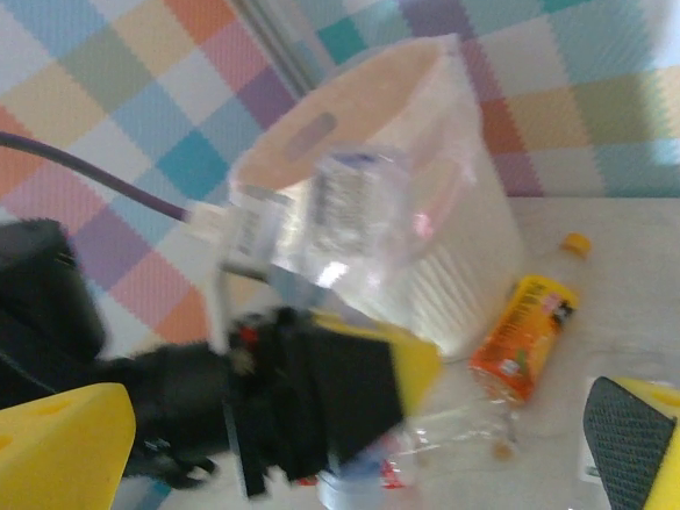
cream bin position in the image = <473, 267>
